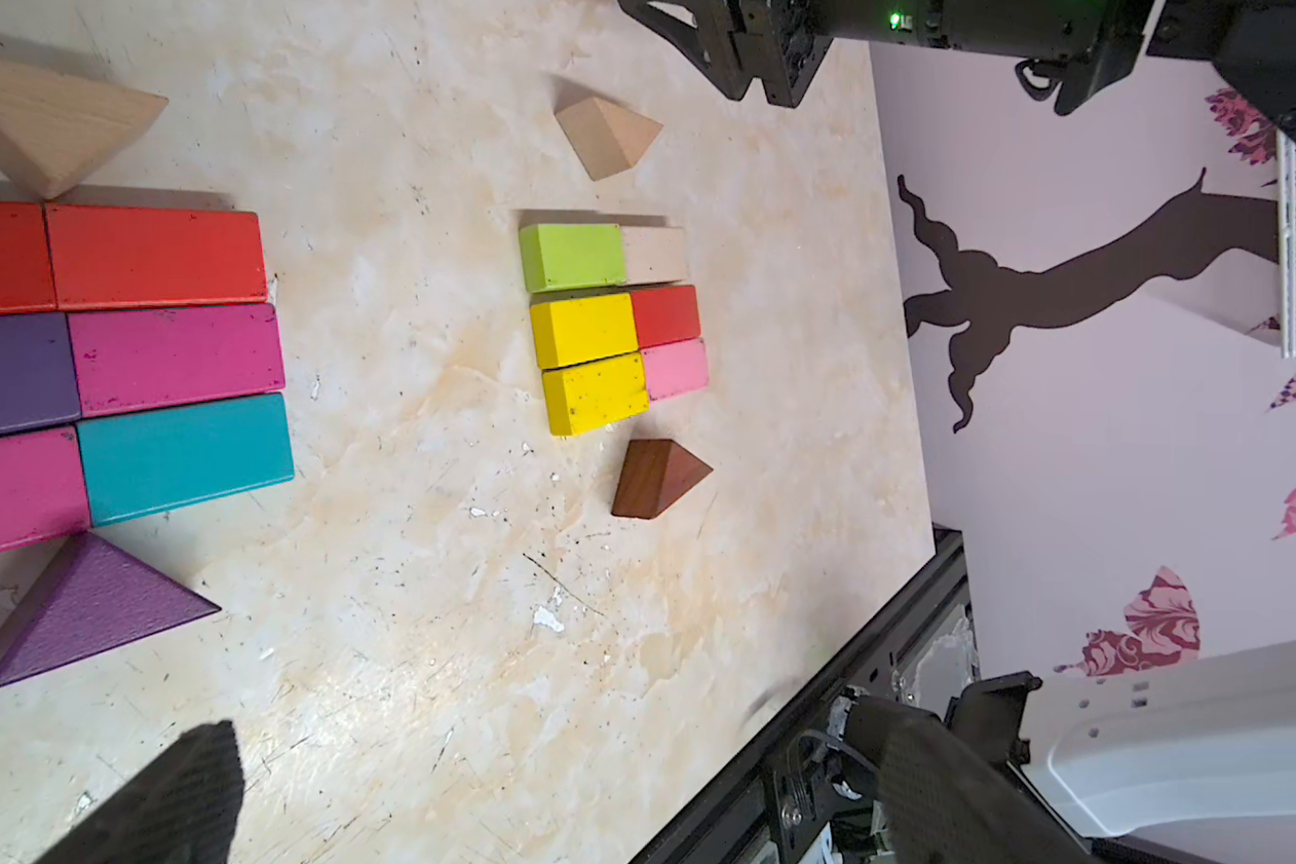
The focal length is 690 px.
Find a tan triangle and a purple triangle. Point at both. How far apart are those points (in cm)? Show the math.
Tan triangle: at (41, 111), depth ≈ 18.2 cm
Purple triangle: at (89, 607), depth ≈ 18.3 cm
Offset across the image ≈ 12.4 cm
Depth offset = 18.3 - 18.2 = 0.1 cm
Distance = sqrt(offset across the image^2 + depth offset^2) = sqrt(12.4^2 + 0.1^2) = 12.4 cm
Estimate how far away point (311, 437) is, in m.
0.258
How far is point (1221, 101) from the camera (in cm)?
55.4
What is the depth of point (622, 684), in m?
0.365
